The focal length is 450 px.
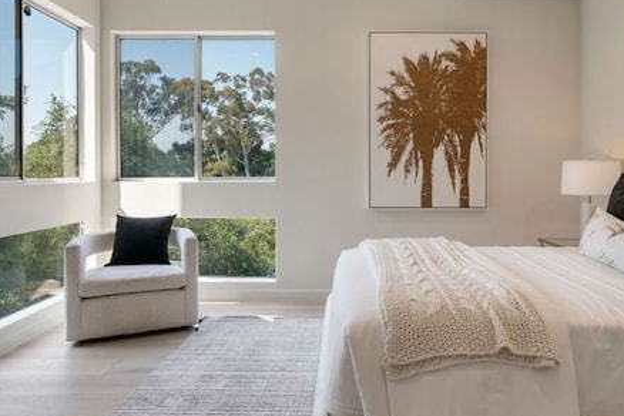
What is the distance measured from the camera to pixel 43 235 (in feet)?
11.4

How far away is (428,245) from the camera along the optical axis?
8.32 feet

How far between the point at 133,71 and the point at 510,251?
11.3 feet

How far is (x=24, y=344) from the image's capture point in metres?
3.17

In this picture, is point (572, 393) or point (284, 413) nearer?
point (572, 393)

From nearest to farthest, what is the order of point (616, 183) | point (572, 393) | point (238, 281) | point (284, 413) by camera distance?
point (572, 393), point (284, 413), point (616, 183), point (238, 281)

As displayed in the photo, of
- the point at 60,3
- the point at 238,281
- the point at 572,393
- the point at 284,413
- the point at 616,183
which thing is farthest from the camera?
the point at 238,281

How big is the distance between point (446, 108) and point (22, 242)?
3340mm

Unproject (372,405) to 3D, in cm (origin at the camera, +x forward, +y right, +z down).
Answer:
(140, 19, 59)

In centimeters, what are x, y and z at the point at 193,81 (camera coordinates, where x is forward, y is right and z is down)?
(397, -105, -113)

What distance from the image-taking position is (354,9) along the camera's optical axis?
3.68 m

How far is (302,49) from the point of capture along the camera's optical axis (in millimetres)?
3753

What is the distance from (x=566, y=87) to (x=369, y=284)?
3.00m

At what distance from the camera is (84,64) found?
12.6ft

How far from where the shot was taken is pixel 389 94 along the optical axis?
3682 millimetres

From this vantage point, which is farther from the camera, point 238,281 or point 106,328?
point 238,281

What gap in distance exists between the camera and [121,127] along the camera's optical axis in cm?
406

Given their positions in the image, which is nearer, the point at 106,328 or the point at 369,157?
the point at 106,328

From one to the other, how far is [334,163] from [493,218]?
1467mm

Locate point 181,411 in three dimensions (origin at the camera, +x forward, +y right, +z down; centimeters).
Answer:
(224, -61, 95)

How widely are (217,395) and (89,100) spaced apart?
109 inches

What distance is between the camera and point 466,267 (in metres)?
2.03

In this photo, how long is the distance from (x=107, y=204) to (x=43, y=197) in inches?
29.4
